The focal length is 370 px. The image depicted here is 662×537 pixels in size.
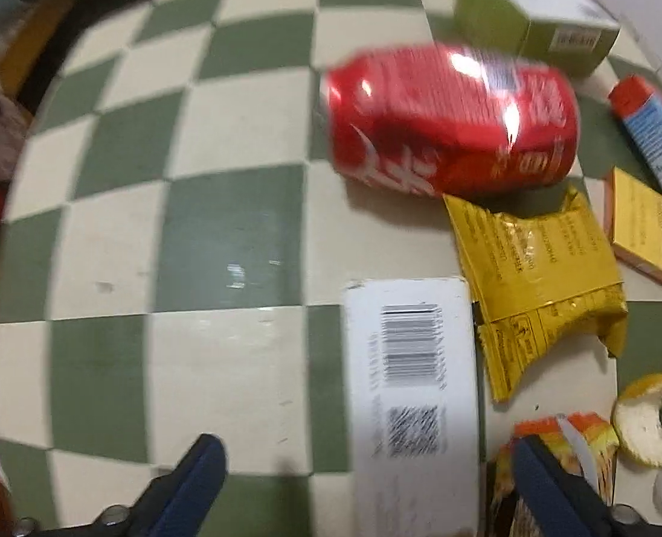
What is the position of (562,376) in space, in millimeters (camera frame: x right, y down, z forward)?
(106, 47, 141)

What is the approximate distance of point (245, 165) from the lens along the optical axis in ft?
0.61

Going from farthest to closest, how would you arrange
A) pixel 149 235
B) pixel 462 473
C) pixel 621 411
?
pixel 149 235 > pixel 621 411 > pixel 462 473

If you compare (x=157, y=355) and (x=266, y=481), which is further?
(x=157, y=355)

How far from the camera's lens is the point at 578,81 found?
0.20m

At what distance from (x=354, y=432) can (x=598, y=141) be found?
0.736 ft

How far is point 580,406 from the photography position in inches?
5.39

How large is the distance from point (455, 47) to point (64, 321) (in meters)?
0.24

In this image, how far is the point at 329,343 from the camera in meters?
0.16

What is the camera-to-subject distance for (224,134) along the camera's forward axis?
195 millimetres

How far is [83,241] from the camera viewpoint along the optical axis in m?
0.18

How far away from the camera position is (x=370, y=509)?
0.344 feet

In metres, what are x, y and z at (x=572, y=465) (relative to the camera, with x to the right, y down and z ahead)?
(0.091, 0.072, 0.104)

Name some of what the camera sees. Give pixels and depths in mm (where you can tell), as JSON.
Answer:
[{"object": "green box", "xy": [534, 14]}, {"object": "small milk carton", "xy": [661, 134]}, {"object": "orange snack wrapper", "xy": [534, 533]}, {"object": "yellow box", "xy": [661, 237], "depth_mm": 148}, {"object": "yellow foil bag", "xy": [540, 279], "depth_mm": 118}, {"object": "white barcode box", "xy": [414, 406], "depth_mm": 113}]

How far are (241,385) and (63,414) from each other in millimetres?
114

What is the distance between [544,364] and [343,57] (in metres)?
0.21

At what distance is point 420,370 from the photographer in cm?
11.6
